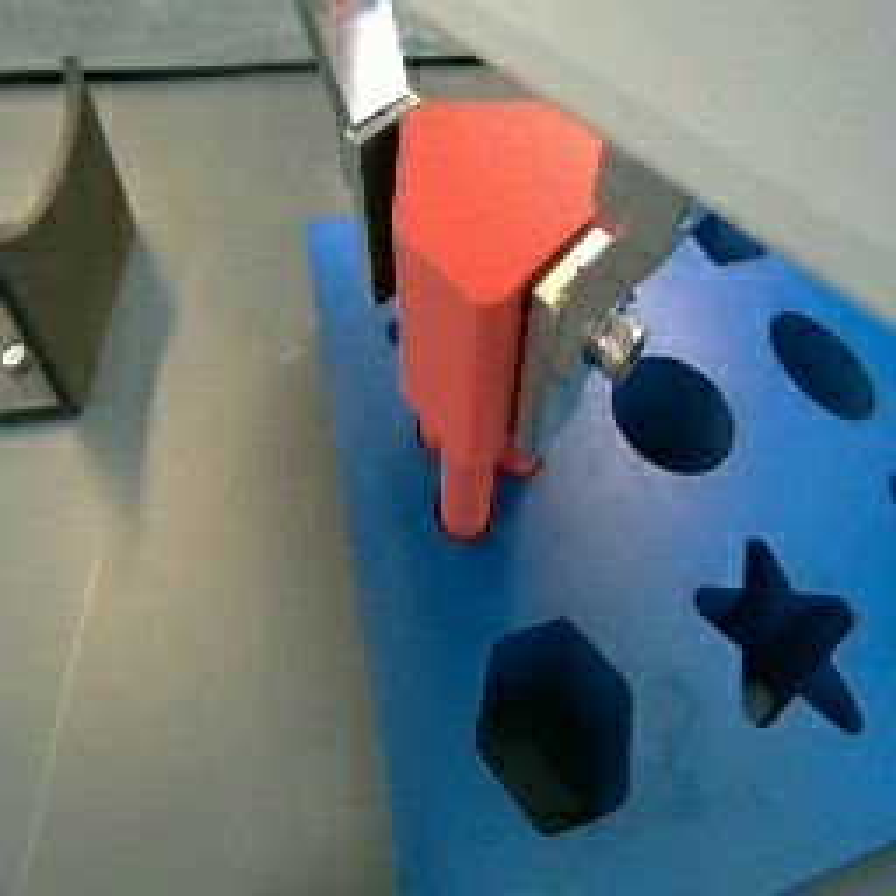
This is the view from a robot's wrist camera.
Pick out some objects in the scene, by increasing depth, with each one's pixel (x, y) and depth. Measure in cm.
- blue shape sorting board: [617, 544], 16.9 cm
- black plastic bracket: [61, 264], 24.9 cm

